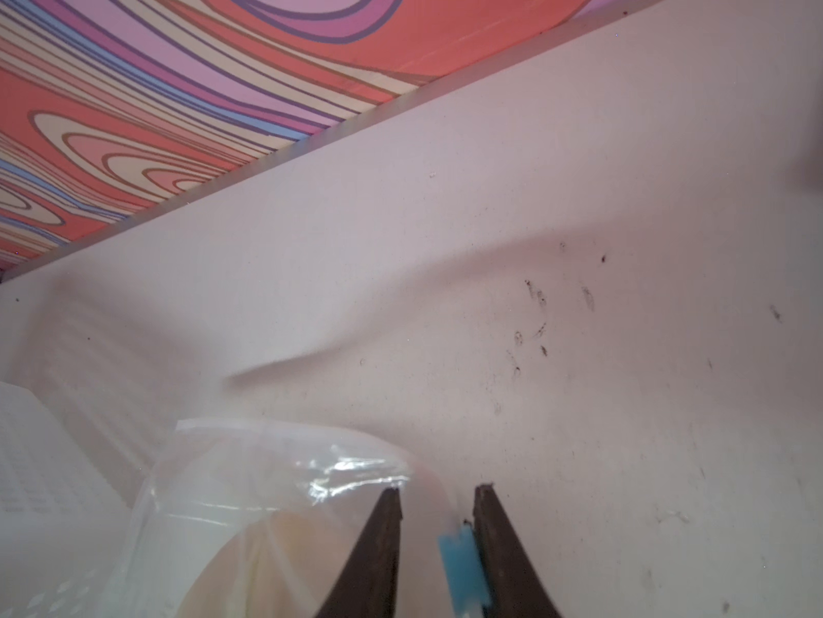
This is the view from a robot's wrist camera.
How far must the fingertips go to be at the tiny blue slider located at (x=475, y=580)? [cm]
2.0

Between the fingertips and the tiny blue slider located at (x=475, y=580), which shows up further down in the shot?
the tiny blue slider located at (x=475, y=580)

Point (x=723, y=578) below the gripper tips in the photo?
yes

